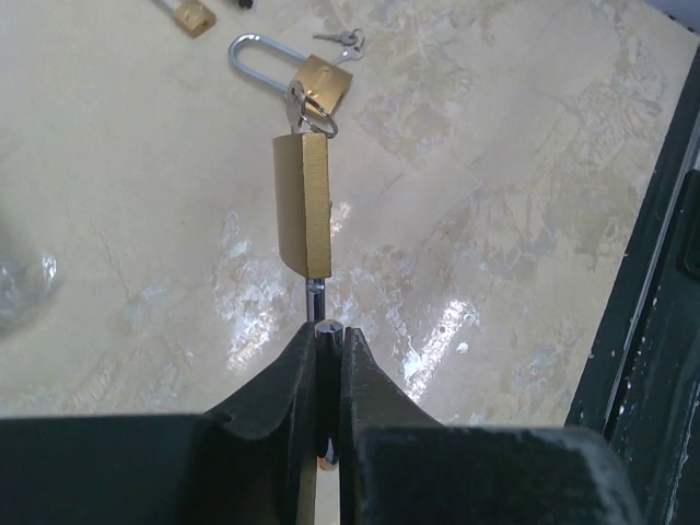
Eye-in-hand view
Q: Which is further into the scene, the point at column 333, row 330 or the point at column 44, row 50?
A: point at column 44, row 50
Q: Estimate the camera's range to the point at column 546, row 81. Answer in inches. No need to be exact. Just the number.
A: 18
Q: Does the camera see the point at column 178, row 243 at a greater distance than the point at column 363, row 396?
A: Yes
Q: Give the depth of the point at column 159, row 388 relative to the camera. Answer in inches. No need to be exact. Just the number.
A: 12
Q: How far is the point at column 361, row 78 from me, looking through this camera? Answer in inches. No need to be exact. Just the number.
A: 17
